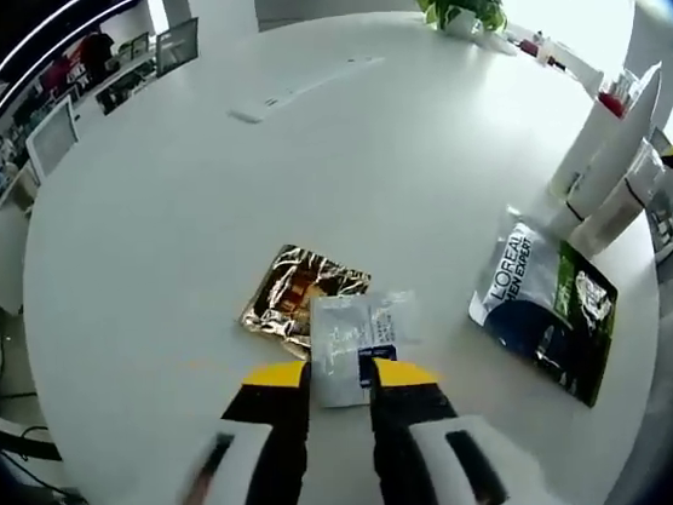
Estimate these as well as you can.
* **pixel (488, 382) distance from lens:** 12 centimetres
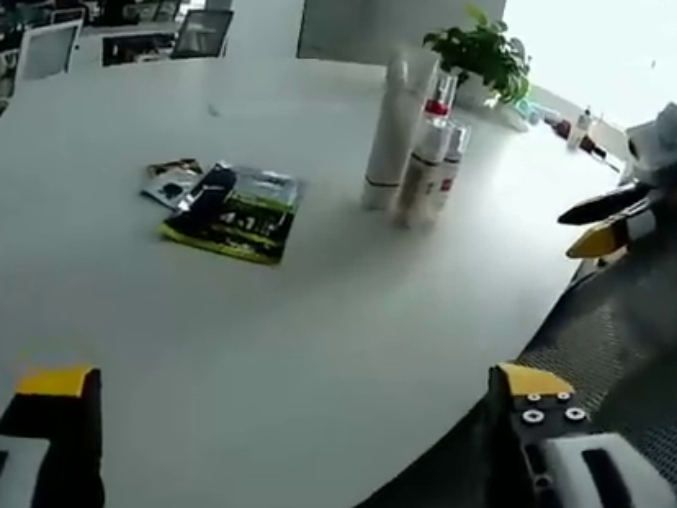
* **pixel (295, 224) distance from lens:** 34 centimetres
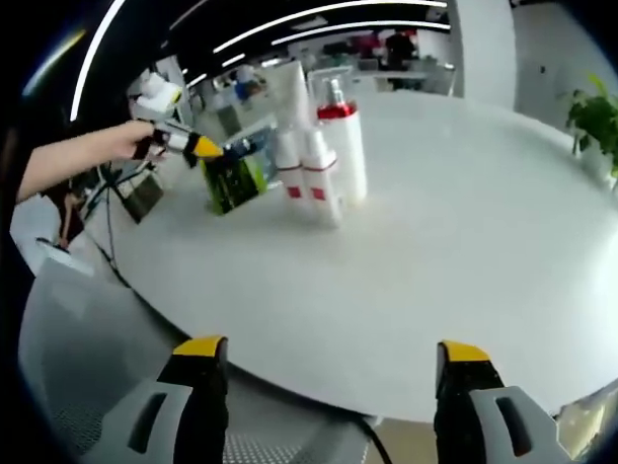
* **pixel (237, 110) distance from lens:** 260 centimetres
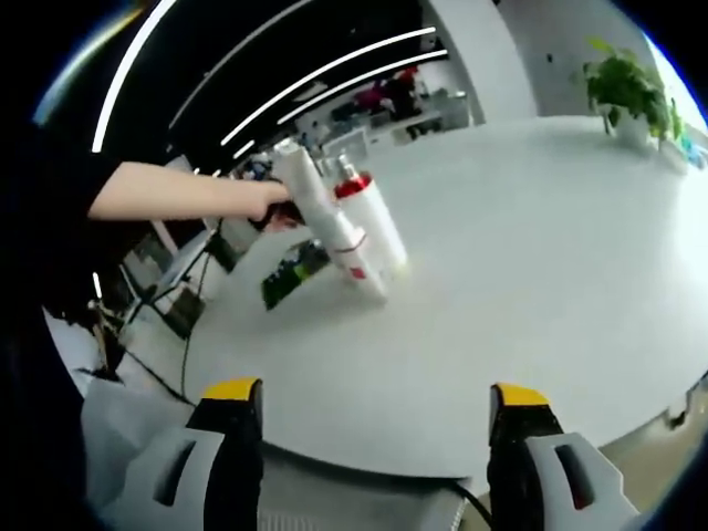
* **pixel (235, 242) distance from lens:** 351 centimetres
